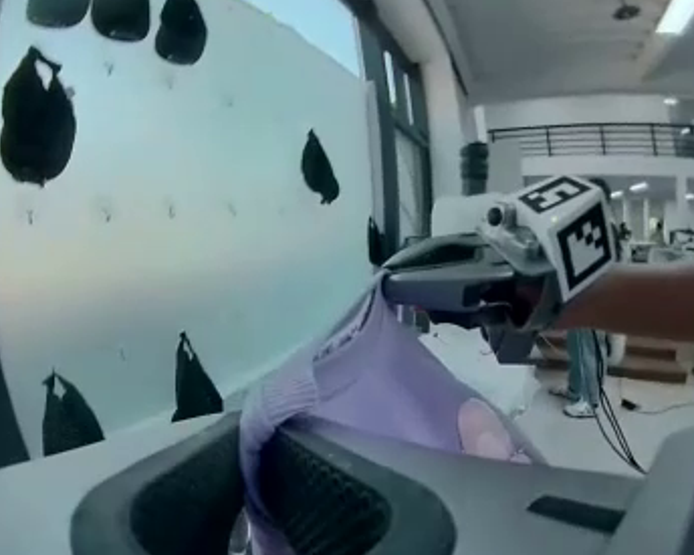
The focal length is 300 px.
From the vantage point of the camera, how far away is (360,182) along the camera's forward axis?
1.46 metres

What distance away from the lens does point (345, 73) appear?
4.390 feet

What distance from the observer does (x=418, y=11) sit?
160.2 centimetres

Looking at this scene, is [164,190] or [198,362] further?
[198,362]

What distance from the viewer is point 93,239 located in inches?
17.24

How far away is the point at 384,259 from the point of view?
1.62 meters

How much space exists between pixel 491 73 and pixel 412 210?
91.33 inches

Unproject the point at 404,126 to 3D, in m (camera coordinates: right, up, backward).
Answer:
(0.400, 0.946, -1.887)

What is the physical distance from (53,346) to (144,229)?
11.95 inches

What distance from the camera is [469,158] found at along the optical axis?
893mm

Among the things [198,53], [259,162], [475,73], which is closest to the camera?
[198,53]

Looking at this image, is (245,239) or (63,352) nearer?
(63,352)

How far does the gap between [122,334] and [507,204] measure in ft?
2.19

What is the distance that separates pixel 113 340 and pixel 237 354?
37.4cm

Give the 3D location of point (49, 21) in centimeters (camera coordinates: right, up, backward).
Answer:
(-49.4, 48.7, -27.2)

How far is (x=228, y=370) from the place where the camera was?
0.79 m

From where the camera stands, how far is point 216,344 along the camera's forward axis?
0.74 meters

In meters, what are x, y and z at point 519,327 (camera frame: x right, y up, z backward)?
(0.149, -0.042, -0.262)

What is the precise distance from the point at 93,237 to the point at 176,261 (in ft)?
0.66

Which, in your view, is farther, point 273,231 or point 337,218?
point 337,218

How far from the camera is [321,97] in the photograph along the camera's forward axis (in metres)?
1.14

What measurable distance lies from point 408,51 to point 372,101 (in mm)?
1036

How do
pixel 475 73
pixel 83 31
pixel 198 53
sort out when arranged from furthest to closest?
pixel 475 73
pixel 198 53
pixel 83 31
